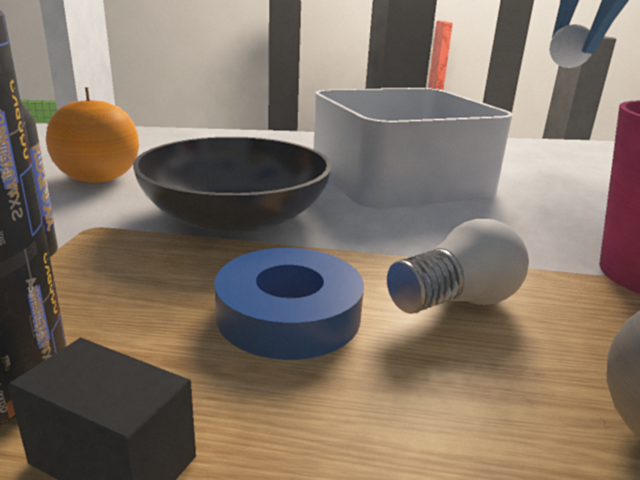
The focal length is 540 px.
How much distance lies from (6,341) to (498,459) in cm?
16.9

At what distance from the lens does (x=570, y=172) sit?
1.644ft

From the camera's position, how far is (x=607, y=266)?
0.309 m

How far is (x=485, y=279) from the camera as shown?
251 mm

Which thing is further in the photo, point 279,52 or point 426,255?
point 279,52

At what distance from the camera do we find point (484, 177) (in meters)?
0.417

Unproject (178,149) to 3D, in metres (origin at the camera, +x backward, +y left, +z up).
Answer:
(-0.387, 0.102, 0.065)

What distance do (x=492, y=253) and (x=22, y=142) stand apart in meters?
0.197

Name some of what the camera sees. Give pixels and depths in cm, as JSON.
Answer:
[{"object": "block", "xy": [104, 416], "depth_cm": 14.9}]

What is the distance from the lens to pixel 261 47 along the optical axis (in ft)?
10.579

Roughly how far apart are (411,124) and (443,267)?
0.522 feet

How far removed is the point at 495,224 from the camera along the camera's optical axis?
0.261 meters

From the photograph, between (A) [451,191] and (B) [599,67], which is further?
(B) [599,67]

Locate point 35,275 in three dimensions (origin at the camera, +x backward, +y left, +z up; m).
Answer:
(-0.182, 0.097, -0.012)

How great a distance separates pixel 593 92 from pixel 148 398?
2.205 m

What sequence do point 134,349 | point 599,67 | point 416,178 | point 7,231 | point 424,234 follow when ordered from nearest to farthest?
point 7,231 < point 134,349 < point 424,234 < point 416,178 < point 599,67

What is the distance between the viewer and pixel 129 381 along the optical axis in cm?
16.2

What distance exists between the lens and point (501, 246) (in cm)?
25.2
